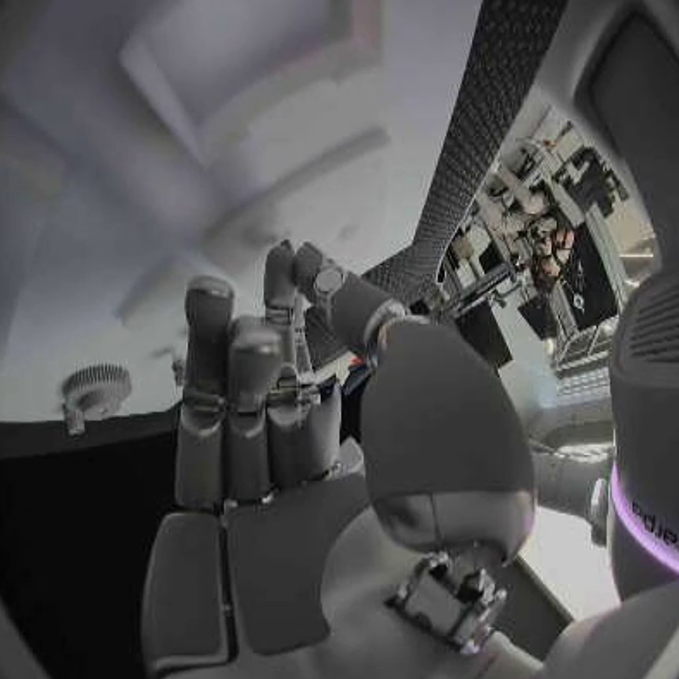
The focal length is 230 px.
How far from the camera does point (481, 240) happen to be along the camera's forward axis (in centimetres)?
229.8

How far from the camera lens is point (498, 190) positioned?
6.586 ft

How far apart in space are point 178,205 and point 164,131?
1.23 inches

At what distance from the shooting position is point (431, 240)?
29.6 cm

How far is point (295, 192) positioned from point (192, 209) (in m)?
0.06

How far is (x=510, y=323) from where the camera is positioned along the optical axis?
2.73m

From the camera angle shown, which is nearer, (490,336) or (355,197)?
(355,197)

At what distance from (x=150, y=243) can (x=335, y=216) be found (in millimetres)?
114

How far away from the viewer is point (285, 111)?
7.5cm

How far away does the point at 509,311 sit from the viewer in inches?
107.84

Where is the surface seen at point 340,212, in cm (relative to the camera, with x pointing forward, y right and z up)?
(15.1, 0.1, 7.1)

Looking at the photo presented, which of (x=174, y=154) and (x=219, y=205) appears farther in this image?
(x=219, y=205)

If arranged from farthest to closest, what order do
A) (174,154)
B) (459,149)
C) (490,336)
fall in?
(490,336) > (459,149) > (174,154)

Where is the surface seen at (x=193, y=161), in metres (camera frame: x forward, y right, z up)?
(0.072, -0.059, 0.058)

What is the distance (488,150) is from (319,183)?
0.18 m

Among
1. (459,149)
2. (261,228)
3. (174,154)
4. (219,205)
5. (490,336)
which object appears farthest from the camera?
(490,336)

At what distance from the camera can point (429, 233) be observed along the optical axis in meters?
0.27

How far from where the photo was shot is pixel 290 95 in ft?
0.23

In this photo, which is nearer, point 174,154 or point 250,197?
point 174,154

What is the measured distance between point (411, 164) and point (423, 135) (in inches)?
0.87

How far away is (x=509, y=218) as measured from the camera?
1908 millimetres

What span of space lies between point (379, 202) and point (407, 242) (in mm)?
104

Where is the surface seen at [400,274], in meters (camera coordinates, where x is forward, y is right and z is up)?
(0.352, 0.097, 0.082)
